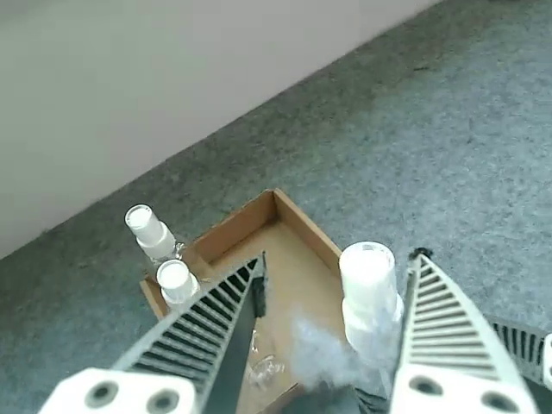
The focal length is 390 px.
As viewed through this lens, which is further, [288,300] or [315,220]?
[315,220]

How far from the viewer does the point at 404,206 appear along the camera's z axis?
38.5 centimetres

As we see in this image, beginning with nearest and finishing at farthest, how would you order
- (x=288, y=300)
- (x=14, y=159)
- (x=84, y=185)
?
(x=288, y=300)
(x=14, y=159)
(x=84, y=185)

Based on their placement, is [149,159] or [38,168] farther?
[149,159]

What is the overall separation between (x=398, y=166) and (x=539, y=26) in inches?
11.76

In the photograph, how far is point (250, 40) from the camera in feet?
1.471

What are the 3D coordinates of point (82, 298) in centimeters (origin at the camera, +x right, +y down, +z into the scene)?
(-19.4, 9.2, 39.4)

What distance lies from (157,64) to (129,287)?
0.230 meters

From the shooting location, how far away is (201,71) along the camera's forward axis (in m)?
0.438

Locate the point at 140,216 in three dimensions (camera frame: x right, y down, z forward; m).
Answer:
(-0.087, 0.006, 0.252)

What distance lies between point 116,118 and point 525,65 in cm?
47.7

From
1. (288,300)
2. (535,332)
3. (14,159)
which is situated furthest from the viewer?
(14,159)

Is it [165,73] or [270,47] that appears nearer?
[165,73]

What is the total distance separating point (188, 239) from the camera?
412mm

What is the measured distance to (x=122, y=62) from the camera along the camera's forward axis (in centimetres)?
38.5

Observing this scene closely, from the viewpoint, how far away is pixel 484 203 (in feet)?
1.217

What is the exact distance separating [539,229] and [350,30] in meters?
0.338

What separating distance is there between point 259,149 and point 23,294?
0.980 feet

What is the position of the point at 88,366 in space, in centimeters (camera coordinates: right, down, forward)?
(-16.8, 14.3, 35.2)

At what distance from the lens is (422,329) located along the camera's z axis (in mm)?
91

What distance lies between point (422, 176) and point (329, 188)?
0.095 metres

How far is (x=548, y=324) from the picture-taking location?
302 mm

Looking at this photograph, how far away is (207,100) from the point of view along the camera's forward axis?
46.6 cm
